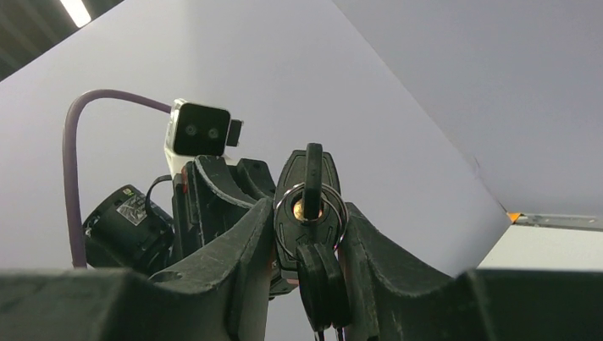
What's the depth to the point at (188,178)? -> approx. 25.0 cm
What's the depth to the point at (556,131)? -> approx. 62.5 cm
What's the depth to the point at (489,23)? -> approx. 58.0 cm
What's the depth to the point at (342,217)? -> approx. 12.7 cm
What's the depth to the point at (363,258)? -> approx. 9.1 cm
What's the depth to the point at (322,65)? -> approx. 83.7 cm
